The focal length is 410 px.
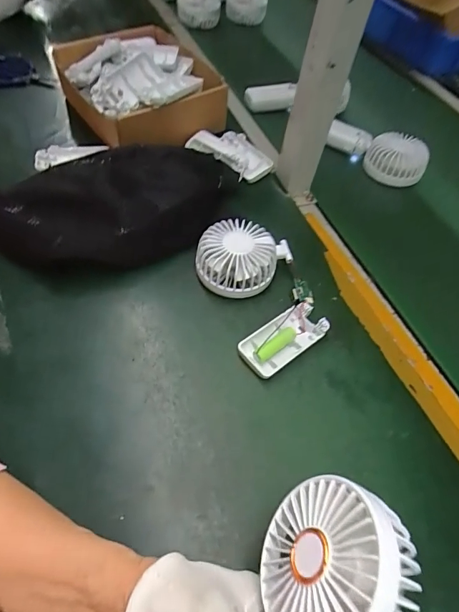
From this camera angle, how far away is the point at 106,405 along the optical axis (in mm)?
373

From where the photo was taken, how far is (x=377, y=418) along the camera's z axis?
0.389 metres

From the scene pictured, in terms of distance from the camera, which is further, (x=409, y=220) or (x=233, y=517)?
(x=409, y=220)

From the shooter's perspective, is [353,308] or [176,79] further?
[176,79]

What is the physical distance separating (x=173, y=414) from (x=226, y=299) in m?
0.137

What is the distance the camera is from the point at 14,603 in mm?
259

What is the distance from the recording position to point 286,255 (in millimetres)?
464

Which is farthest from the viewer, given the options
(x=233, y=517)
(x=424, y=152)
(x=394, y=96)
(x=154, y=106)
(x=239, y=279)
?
(x=394, y=96)

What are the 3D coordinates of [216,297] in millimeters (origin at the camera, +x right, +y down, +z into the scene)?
(-14, -10, 448)

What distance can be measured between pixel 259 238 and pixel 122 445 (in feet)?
0.806

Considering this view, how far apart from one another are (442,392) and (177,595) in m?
0.304

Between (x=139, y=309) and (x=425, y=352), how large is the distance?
307 mm

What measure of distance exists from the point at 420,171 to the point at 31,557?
2.091 ft

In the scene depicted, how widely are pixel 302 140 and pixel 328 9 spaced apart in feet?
0.495

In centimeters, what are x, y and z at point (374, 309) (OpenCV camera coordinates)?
(16.4, 0.4, 46.6)

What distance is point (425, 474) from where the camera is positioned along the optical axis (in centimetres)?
36.3

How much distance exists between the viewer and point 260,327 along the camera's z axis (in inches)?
16.47

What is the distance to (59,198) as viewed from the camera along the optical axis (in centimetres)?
44.3

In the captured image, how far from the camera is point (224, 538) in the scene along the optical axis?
0.319 m

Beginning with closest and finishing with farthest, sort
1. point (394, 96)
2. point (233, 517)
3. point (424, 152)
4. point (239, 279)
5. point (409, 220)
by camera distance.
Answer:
point (233, 517) → point (239, 279) → point (424, 152) → point (409, 220) → point (394, 96)

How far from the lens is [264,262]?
0.446m

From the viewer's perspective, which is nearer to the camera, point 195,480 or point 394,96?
point 195,480

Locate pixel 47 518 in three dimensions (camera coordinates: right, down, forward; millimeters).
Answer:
(-125, 146, 285)
